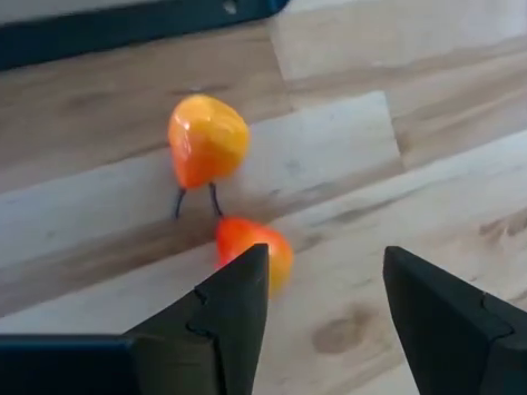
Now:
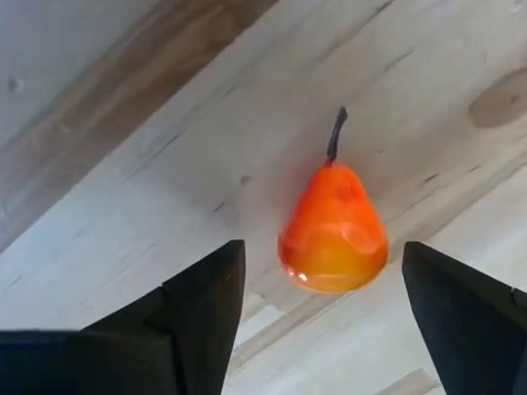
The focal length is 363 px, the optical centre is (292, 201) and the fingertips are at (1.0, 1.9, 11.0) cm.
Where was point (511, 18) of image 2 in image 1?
[338, 287]
